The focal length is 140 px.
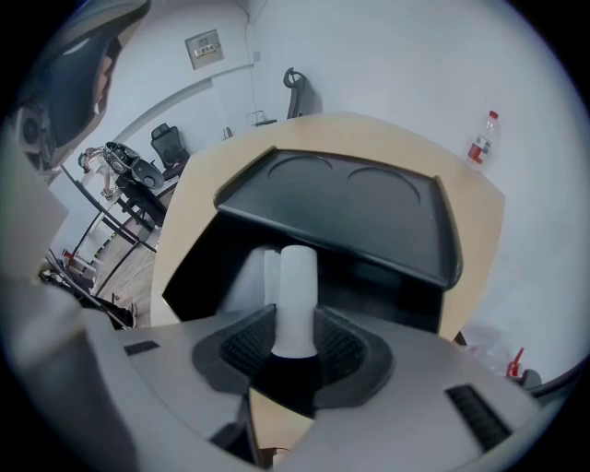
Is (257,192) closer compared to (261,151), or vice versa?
(257,192)

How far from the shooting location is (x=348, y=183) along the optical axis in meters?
0.143

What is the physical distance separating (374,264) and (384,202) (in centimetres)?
6.7

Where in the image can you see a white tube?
(297, 287)

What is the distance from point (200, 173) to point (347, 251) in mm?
525

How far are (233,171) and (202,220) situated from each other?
186mm

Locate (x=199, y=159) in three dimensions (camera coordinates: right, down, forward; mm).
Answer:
(-430, -347, 503)

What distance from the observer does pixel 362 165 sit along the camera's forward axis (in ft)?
0.518

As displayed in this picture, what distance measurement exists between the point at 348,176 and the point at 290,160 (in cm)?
8.7

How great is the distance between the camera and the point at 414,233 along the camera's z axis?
100mm

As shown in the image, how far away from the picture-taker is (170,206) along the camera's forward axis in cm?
32.0

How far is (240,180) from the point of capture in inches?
6.55

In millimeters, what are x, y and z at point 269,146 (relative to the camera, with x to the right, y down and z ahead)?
(-90, -313, 424)

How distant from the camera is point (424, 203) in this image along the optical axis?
116 millimetres

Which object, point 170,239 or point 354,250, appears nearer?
point 354,250

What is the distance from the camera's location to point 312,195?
0.139 meters

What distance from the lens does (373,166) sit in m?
0.154

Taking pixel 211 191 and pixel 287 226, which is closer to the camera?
pixel 287 226
